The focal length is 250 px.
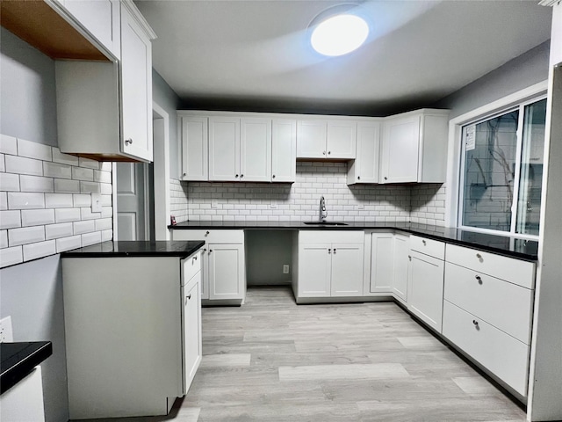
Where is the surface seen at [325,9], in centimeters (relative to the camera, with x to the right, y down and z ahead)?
(27, -123, 155)

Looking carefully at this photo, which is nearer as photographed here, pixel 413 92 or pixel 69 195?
pixel 69 195

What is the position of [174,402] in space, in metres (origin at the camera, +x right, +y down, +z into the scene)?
(-0.63, 1.13, 1.50)

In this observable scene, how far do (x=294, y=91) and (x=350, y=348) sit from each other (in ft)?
8.42

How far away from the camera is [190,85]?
106 inches

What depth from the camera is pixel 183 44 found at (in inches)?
76.3

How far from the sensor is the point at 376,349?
6.65 ft

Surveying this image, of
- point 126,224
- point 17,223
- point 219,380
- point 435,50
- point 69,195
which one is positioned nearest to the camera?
point 17,223

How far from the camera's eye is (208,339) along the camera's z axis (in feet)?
7.07

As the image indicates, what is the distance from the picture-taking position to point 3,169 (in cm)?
100

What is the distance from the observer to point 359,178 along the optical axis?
3.19 m

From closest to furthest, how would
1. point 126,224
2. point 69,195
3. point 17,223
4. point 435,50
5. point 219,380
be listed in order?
point 17,223, point 69,195, point 219,380, point 435,50, point 126,224

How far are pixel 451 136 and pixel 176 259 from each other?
3.08 m

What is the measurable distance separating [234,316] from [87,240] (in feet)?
5.14

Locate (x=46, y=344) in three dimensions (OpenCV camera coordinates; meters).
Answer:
(-0.60, 0.34, 0.65)

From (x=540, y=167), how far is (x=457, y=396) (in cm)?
184

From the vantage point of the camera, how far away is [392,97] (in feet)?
9.73

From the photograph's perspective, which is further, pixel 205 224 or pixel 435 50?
pixel 205 224

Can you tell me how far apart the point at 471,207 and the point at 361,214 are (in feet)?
3.98

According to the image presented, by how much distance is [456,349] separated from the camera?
6.57 feet

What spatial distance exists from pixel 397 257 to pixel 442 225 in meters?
0.66

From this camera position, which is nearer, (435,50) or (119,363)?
(119,363)

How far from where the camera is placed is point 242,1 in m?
1.52
